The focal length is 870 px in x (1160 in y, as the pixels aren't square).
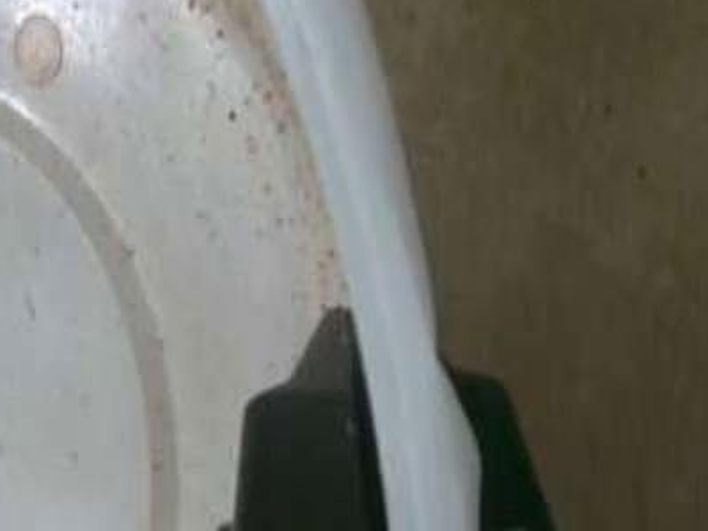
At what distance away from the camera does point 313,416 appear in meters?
0.113

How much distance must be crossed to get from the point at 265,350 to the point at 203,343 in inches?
0.50

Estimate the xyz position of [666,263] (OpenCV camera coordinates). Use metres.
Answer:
(0.252, 0.001, 0.721)

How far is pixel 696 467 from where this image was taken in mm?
731

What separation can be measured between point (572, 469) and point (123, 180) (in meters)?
0.662

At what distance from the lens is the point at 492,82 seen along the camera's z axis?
0.762 m

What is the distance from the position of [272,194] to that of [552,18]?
61.2 centimetres

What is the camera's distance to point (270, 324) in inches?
6.64

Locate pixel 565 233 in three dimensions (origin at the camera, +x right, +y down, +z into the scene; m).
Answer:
(0.178, -0.019, 0.751)

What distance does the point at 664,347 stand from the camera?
729 millimetres

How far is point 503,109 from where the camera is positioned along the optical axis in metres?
0.761

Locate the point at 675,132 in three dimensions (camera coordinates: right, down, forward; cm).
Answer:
(25.3, -7.7, 70.7)

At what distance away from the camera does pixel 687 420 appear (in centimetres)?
72.8

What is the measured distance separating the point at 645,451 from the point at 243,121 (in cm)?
64.9

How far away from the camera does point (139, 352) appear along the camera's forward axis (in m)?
0.171

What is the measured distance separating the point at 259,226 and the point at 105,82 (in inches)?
1.51

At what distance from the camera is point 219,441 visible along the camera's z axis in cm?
17.1

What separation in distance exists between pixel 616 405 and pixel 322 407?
68.0 cm
